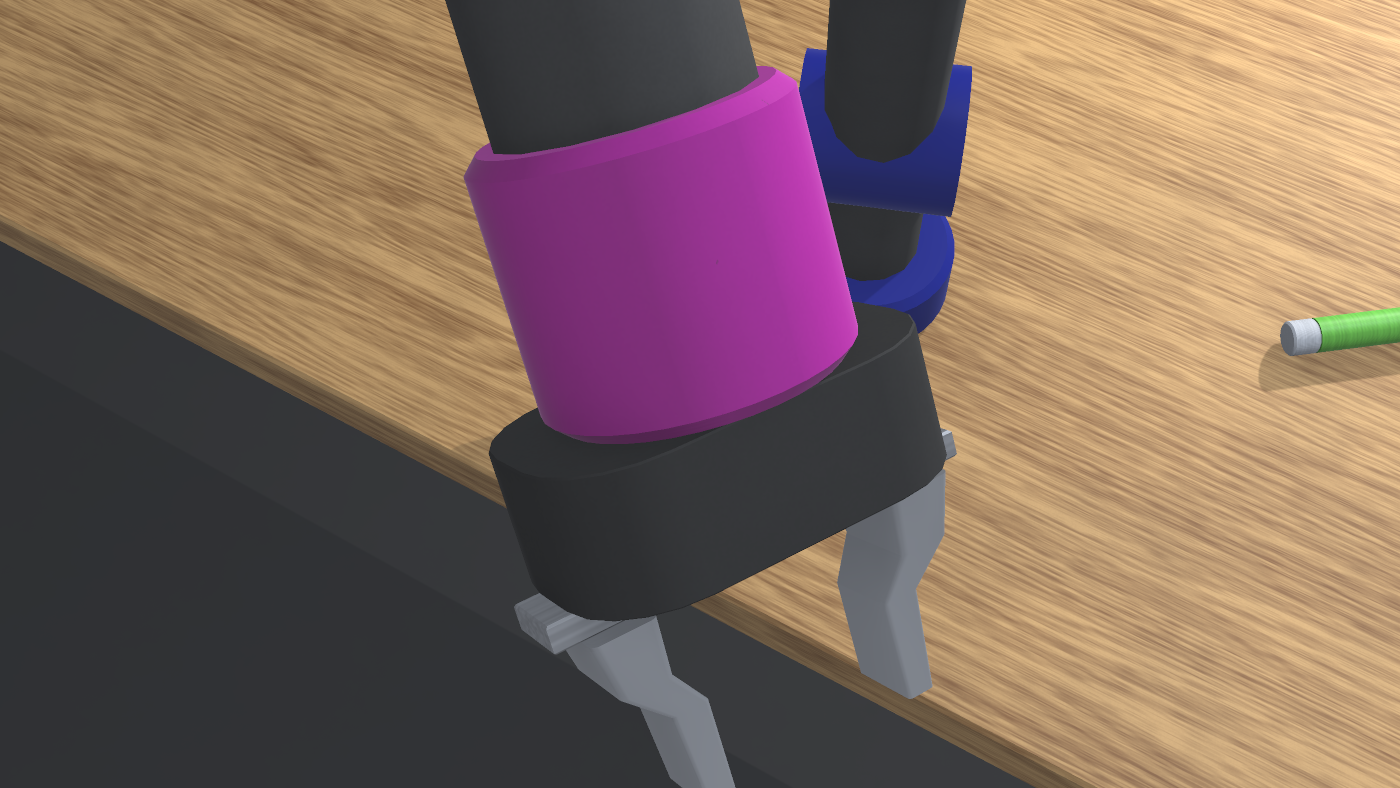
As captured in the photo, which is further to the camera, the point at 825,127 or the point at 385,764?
the point at 385,764

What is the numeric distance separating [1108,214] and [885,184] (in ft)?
0.613

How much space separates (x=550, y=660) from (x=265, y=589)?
0.322 metres

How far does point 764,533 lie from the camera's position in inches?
11.24

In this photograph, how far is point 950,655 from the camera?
0.683 metres

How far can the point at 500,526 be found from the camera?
5.754ft

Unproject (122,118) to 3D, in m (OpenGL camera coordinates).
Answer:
(-0.307, 0.146, -0.846)

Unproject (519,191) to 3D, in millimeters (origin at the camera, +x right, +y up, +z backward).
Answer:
(-30, 34, -269)

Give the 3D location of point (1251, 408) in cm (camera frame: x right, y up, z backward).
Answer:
(25.9, -0.7, -74.7)

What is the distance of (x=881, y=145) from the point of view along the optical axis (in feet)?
2.137

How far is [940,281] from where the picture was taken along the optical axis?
2.450 ft

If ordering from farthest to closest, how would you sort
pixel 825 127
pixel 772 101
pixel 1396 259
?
1. pixel 1396 259
2. pixel 825 127
3. pixel 772 101

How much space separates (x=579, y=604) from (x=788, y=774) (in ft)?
4.484

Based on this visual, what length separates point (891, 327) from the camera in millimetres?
305

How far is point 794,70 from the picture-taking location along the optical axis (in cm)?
86.1

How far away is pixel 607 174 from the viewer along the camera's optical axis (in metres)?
0.262

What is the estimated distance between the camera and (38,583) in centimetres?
172.2

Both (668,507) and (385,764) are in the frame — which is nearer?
(668,507)

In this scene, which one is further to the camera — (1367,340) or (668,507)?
(1367,340)

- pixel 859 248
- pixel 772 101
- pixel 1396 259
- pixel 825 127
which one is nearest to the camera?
pixel 772 101

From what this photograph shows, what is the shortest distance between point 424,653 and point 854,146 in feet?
3.741

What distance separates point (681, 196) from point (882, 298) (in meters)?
0.483

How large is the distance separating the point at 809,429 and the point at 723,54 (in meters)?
0.068
